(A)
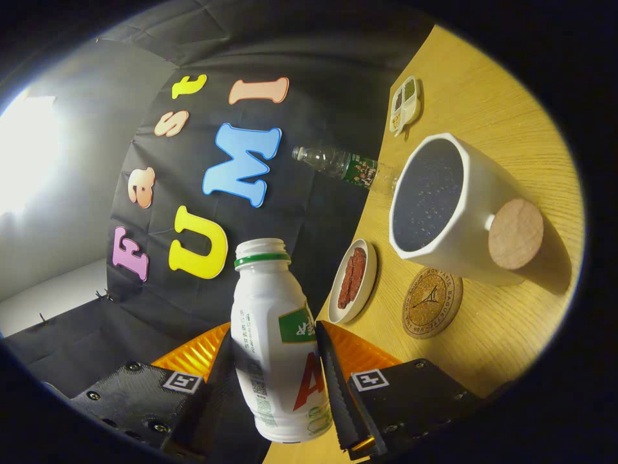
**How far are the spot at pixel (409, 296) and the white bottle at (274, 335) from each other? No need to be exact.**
About 147 mm apart.

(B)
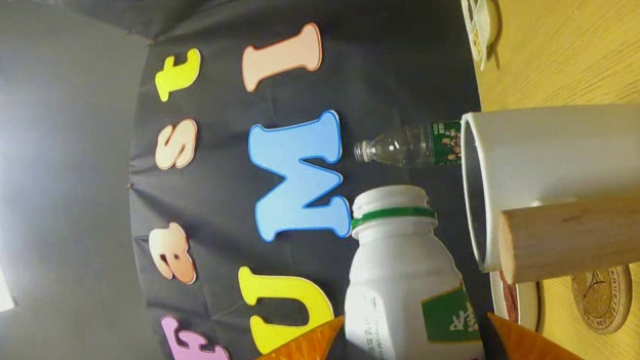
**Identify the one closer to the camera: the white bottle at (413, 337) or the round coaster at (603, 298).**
It looks like the white bottle is nearer.

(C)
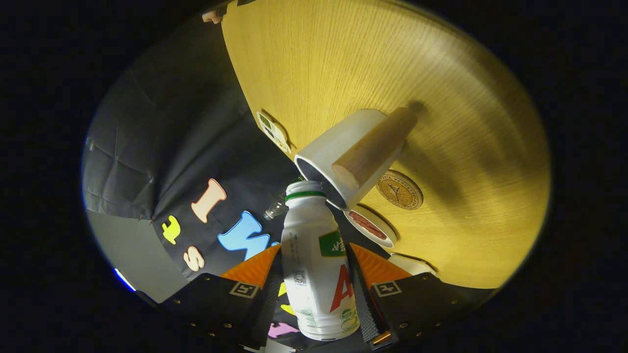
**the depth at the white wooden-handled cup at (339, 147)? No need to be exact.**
Roughly 113 mm.

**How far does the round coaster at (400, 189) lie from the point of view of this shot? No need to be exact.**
The round coaster at (400, 189) sits about 192 mm away.

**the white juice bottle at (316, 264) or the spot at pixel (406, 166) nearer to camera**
The white juice bottle at (316, 264), it seems.

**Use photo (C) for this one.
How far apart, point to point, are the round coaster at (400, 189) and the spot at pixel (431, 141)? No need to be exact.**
Somewhere around 97 mm.

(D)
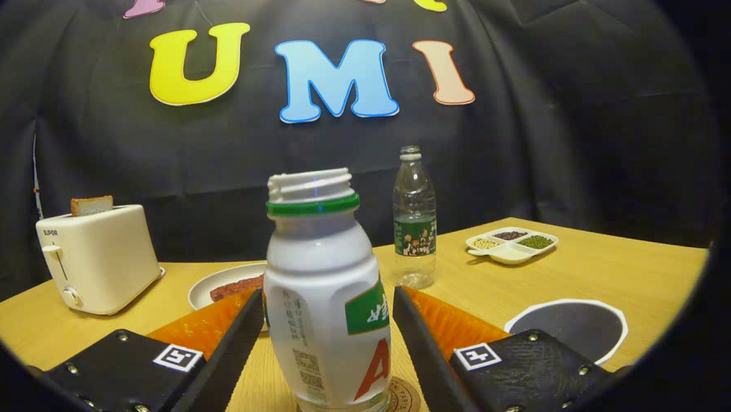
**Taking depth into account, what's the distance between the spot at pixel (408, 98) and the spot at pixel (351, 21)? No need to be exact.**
They're about 367 mm apart.

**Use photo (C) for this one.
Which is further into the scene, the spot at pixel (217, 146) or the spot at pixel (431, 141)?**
The more distant is the spot at pixel (217, 146).

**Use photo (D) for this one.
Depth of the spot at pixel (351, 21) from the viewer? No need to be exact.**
697 mm, roughly.

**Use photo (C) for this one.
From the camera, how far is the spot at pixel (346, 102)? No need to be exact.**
Estimated at 155 mm.

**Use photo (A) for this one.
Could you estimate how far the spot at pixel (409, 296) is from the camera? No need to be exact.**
184 mm, roughly.

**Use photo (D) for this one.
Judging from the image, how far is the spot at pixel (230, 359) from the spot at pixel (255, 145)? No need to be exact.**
They're about 642 mm apart.

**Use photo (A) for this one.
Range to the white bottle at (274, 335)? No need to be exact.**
Maybe 97 mm.

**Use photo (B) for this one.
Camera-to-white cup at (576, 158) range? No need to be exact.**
The white cup at (576, 158) sits about 77 mm away.

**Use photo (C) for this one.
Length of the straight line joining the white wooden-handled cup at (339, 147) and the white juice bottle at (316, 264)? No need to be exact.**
I get 98 mm.

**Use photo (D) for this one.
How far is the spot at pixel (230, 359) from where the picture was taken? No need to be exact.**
Its depth is about 84 mm.

